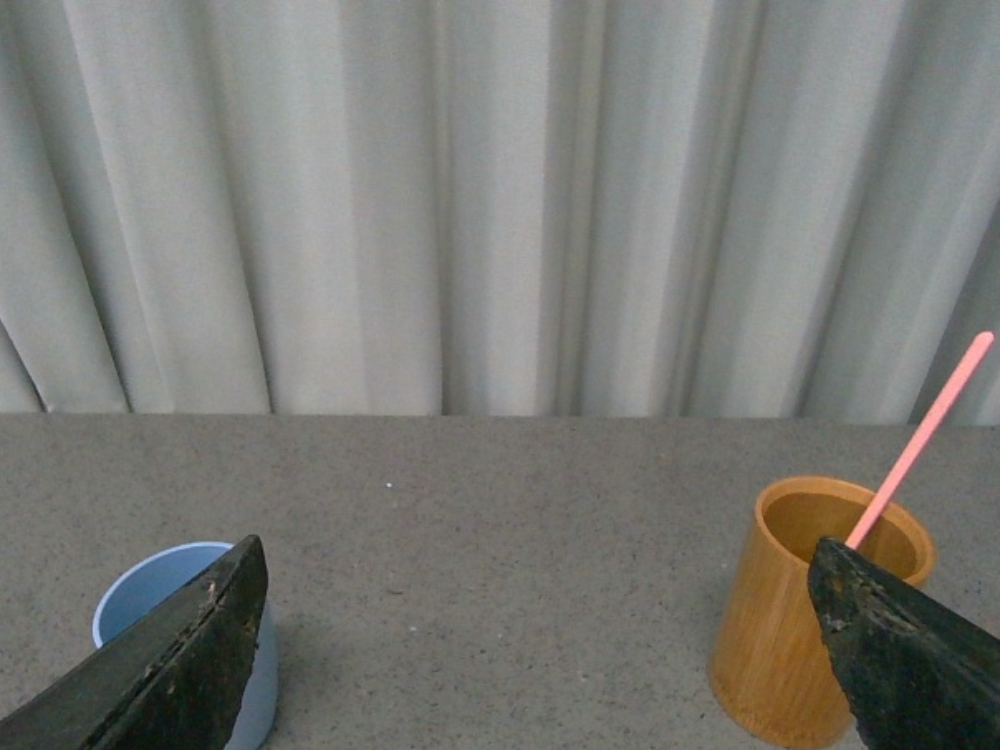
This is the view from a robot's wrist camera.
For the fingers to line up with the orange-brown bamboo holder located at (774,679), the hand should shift 15 cm to the right.
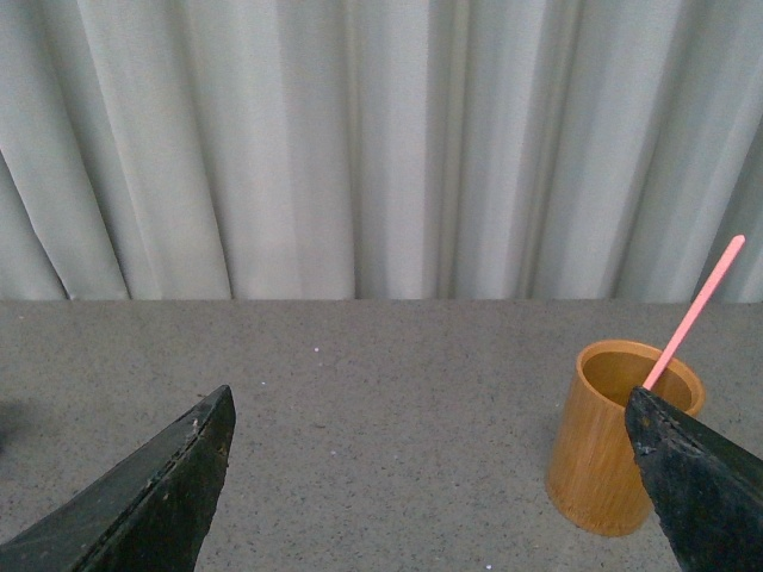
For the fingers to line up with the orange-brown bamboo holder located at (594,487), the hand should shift 15 cm to the right.
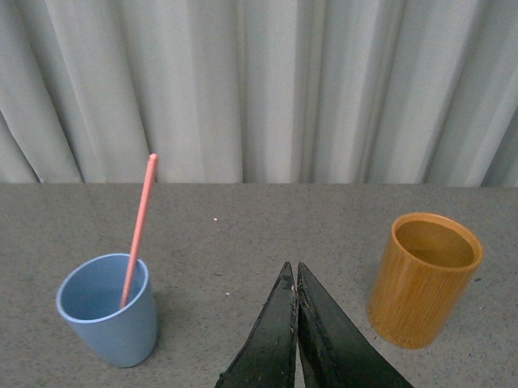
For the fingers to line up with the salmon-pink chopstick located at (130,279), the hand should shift 13 cm to the left.
